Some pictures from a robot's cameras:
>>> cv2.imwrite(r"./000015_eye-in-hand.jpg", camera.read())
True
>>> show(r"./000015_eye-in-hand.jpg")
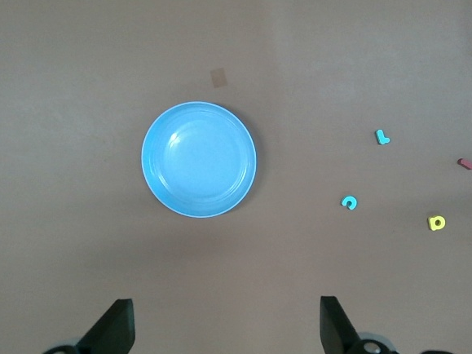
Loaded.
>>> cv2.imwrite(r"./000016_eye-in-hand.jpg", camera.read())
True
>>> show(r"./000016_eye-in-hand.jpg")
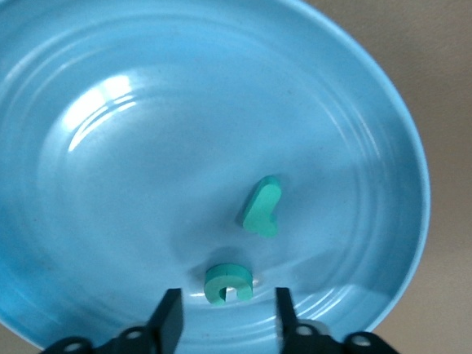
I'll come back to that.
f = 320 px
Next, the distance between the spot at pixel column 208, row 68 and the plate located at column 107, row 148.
2.1 in
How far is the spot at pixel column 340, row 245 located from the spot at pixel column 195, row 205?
2.7 in
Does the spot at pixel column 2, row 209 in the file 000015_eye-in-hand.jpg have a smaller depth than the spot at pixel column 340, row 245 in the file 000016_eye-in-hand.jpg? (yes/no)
No
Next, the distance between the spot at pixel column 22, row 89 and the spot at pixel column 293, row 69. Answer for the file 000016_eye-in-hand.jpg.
3.8 in
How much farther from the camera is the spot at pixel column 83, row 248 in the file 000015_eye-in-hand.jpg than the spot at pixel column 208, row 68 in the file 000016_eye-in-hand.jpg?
19.7 in
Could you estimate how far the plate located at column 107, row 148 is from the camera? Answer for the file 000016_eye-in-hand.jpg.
5.1 in
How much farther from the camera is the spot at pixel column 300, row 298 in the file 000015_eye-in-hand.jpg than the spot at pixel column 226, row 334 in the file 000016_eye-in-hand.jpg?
16.3 in
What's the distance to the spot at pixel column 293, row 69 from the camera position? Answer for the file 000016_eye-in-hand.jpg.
4.3 in
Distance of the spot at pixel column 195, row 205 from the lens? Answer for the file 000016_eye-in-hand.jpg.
5.5 in
